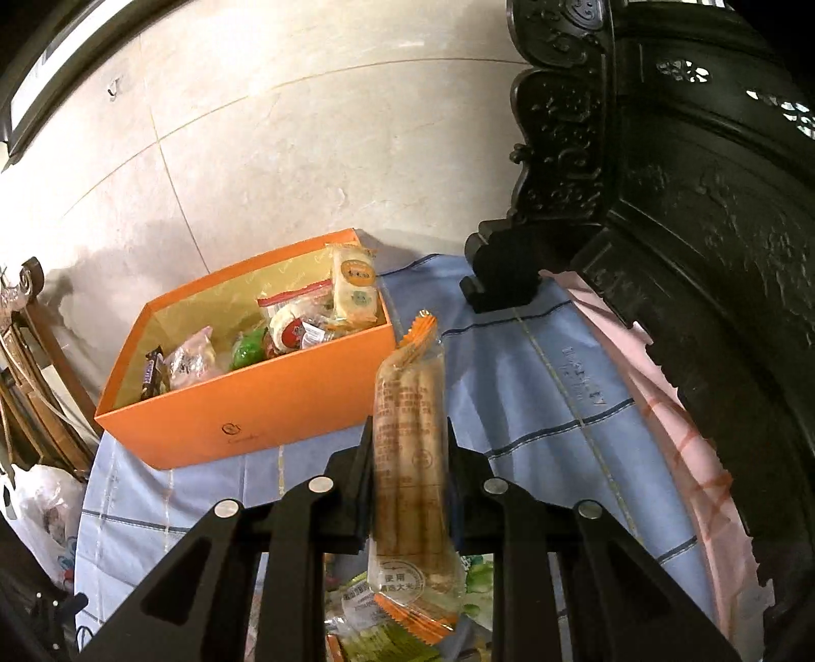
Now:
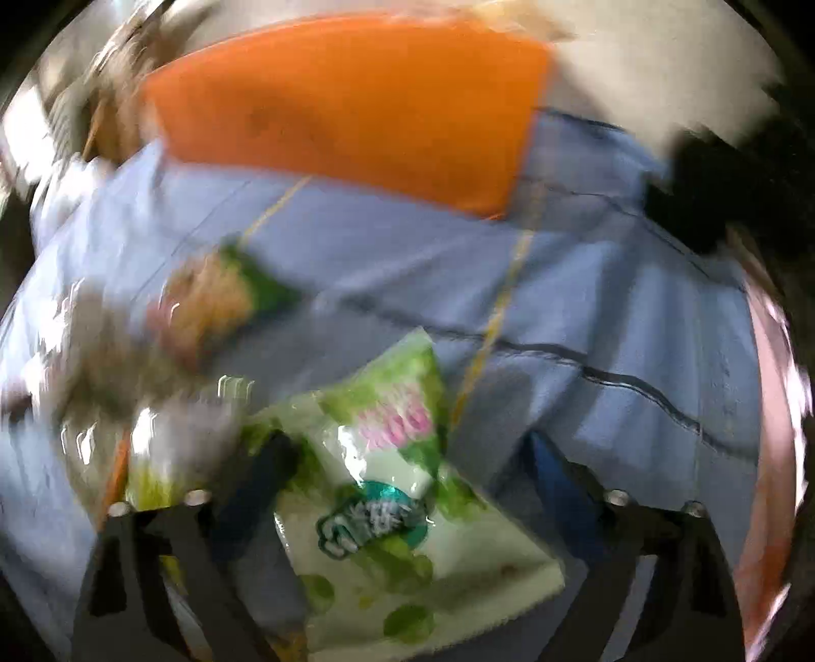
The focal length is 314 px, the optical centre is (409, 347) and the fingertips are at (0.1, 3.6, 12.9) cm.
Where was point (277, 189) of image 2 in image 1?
[274, 458]
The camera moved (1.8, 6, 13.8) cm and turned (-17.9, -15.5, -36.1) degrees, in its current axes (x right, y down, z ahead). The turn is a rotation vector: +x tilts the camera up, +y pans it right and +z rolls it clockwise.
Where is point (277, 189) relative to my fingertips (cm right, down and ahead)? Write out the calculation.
Same point in image 1: (274, 458)
Lens distortion: too large to triangulate
Depth by eye ≈ 19.2 cm
Right of the camera ≈ -9.5 cm
Down from the camera ≈ -11.5 cm
From the fingertips = (right, down, depth) − fingertips = (-9.5, -11.5, 19.2) − (0.1, 3.6, 12.9) = (-9.6, -15.1, 6.3) cm
Between the fingers? no
